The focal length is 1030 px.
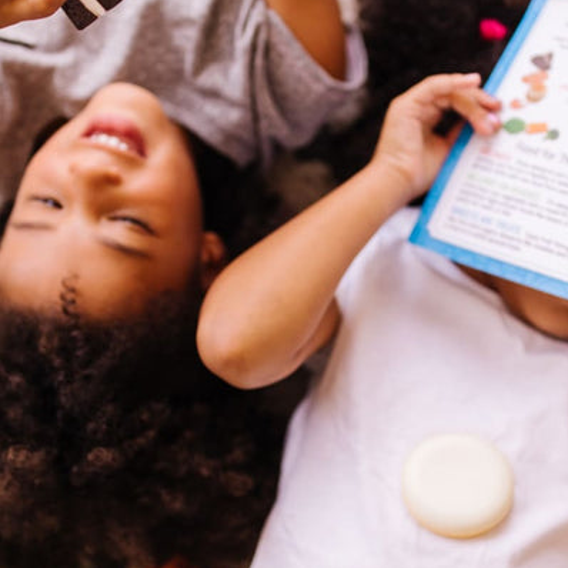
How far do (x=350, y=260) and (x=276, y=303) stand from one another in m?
0.07

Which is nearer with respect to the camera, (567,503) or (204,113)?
(567,503)

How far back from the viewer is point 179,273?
825 millimetres

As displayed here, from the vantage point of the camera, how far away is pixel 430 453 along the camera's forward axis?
2.49 feet

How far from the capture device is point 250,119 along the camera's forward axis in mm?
898

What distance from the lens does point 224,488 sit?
833 mm

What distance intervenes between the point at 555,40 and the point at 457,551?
1.24ft

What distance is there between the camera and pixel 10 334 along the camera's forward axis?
2.60 feet

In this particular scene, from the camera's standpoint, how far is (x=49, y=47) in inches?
35.0

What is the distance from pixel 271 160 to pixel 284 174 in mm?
21

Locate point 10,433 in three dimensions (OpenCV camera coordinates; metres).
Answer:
(-0.21, 0.11, 0.80)

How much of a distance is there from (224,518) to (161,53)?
39 cm

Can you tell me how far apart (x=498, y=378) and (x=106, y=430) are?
11.9 inches

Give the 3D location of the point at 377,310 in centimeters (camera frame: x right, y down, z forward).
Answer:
(8, 2, 83)

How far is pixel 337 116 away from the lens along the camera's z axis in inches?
37.2

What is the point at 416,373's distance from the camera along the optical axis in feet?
2.64

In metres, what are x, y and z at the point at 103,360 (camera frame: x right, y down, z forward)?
(-0.13, 0.06, 0.78)

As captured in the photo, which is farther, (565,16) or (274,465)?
(274,465)

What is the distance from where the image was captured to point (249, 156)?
36.5 inches

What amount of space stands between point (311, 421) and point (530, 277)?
0.24 metres
